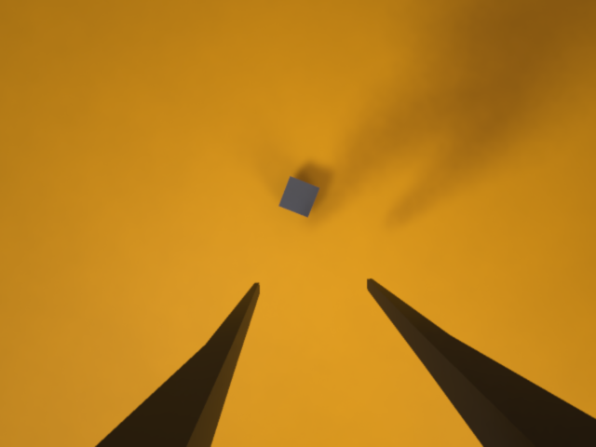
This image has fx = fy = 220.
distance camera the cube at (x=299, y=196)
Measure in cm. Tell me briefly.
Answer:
Close to 14.9cm.
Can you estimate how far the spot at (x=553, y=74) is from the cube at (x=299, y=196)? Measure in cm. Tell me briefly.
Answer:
About 20.3cm.
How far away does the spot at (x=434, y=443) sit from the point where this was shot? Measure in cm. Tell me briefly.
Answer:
The depth is 19.0cm.
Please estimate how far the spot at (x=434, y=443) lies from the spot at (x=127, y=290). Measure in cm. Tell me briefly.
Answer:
Roughly 29.1cm in a straight line.
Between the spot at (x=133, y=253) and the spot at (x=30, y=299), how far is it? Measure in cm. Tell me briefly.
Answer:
~9.8cm
